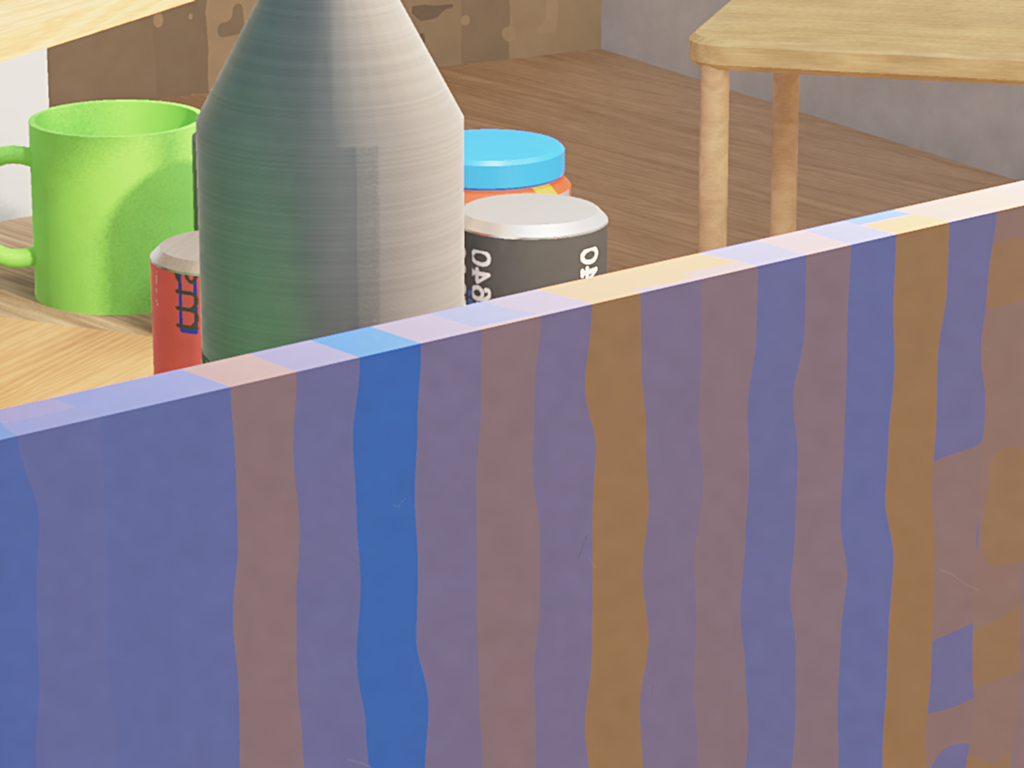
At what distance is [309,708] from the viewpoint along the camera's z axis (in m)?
0.86

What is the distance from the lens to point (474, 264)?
1475mm

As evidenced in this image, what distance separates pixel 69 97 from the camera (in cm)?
523.3

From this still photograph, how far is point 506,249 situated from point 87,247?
390 mm

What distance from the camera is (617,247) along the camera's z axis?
14.517 feet

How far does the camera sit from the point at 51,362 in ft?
5.47

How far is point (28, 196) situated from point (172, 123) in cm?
20.5

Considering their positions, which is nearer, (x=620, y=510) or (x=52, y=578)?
(x=52, y=578)

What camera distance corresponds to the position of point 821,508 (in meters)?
0.97

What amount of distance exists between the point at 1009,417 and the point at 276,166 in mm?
251

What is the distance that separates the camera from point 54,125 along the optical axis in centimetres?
184.0

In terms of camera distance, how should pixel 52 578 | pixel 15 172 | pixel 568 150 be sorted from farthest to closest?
pixel 568 150 → pixel 15 172 → pixel 52 578

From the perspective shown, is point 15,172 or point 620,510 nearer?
point 620,510

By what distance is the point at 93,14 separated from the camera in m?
1.40

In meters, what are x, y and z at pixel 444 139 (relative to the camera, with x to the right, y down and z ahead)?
(-0.022, -0.079, 1.125)

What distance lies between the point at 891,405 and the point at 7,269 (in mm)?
988

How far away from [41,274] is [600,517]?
3.102 ft

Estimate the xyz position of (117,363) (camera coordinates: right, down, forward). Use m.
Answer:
(-0.189, -0.010, 1.666)

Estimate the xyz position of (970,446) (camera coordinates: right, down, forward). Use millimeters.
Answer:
(132, 18, 1006)

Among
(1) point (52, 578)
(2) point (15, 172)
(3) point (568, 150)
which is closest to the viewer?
(1) point (52, 578)

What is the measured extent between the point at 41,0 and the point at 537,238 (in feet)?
0.75

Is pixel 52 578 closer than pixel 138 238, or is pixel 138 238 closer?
pixel 52 578

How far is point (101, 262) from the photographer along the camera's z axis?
70.49 inches
